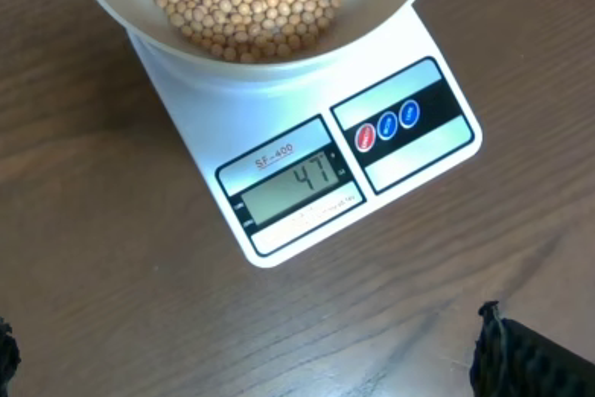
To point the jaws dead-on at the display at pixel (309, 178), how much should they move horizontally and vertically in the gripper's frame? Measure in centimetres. right 3.4 cm / down 5.1 cm
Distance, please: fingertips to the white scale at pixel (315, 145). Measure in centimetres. 18.8 cm
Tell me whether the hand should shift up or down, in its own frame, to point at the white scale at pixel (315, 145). down
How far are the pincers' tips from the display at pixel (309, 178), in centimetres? 18.3 cm
